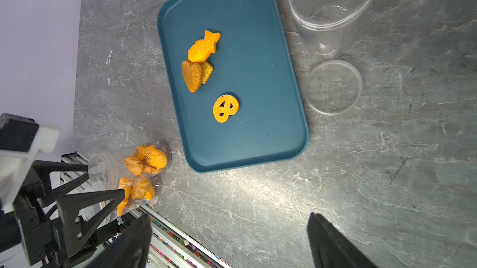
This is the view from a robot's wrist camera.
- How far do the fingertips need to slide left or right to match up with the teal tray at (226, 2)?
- Left by 0.7 centimeters
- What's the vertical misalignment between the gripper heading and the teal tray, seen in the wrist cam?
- Up by 12.0 centimeters
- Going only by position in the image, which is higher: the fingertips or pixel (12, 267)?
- The fingertips
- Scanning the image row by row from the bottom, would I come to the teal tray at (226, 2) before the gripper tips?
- No
